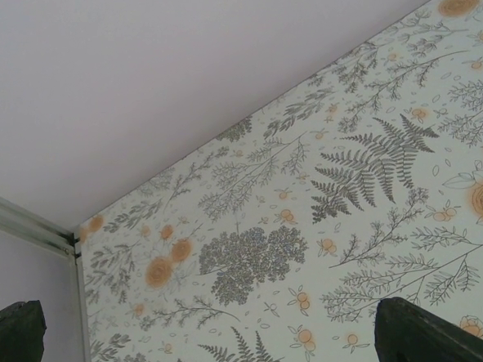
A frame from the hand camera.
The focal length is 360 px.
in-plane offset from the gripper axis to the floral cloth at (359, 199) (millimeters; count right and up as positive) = (+162, -94)
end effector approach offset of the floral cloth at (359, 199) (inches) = 10.4
